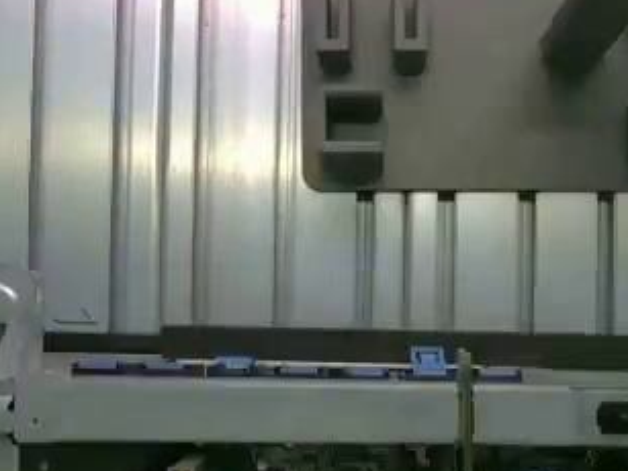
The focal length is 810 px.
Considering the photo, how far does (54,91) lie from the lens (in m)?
0.42

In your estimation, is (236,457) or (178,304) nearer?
(236,457)

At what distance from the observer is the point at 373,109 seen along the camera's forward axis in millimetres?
376

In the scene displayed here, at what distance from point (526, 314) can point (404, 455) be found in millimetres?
92

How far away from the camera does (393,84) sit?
40.1 centimetres

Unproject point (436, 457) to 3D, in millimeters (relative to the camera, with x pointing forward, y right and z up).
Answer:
(364, 57, -103)

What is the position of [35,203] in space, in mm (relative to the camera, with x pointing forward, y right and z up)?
(415, -133, 14)

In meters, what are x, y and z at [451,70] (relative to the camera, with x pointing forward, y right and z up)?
(0.399, 0.067, 0.080)

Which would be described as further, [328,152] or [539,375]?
[328,152]

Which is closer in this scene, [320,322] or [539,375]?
[539,375]

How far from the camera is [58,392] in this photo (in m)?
0.23

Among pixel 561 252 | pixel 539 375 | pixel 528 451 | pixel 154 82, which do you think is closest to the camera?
pixel 539 375

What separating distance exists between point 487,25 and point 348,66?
0.07 metres

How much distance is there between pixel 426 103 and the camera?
0.40m

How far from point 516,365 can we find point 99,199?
8.50 inches

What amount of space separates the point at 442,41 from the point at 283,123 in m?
0.09

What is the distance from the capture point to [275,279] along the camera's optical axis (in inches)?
15.74

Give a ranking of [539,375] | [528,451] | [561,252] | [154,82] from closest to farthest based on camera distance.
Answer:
[539,375]
[528,451]
[561,252]
[154,82]

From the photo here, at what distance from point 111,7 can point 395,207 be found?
0.17 m

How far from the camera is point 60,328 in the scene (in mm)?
405

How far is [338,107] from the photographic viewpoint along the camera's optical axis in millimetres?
372

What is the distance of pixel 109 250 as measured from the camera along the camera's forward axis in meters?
0.41

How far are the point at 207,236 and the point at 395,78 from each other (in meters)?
0.12
